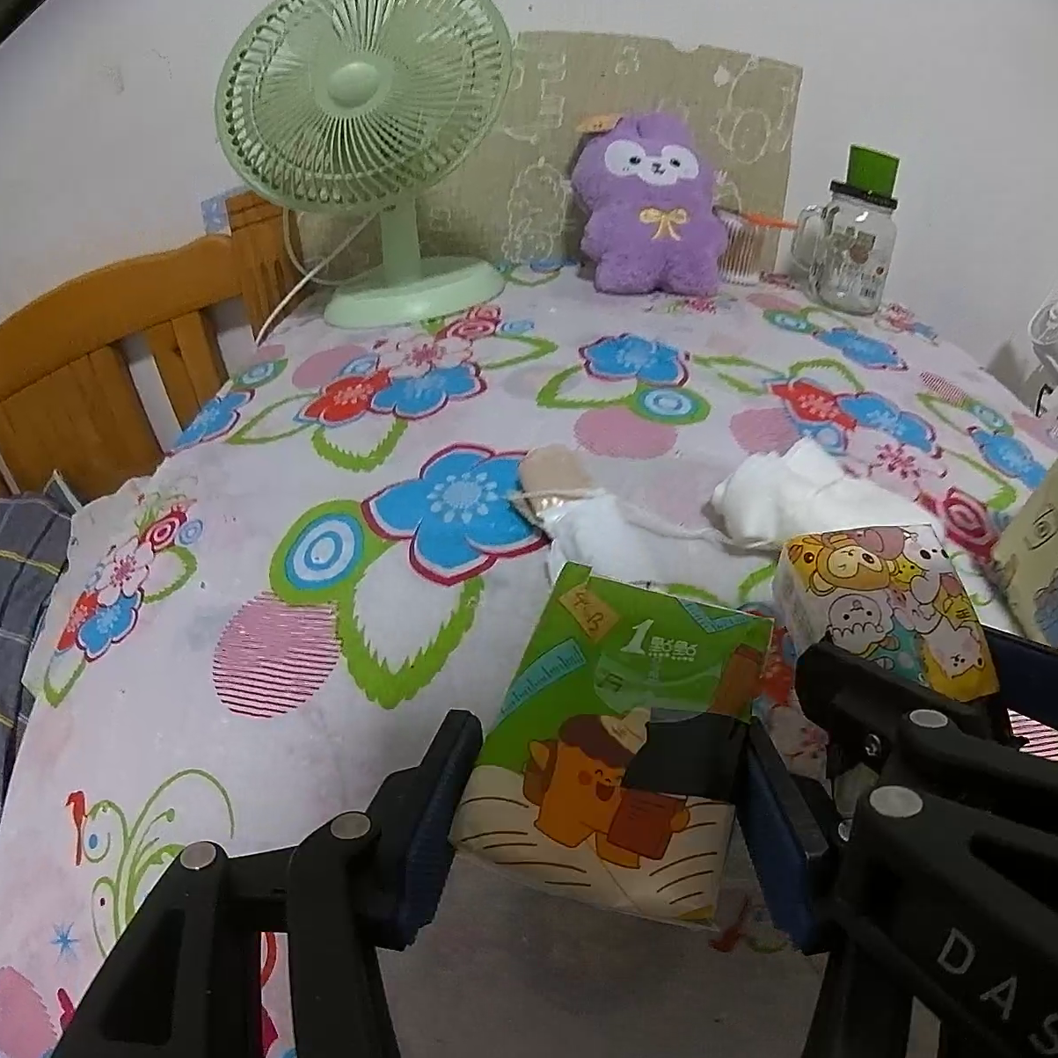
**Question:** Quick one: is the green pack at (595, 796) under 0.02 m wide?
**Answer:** no

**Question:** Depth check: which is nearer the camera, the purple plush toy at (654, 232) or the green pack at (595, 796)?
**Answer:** green pack

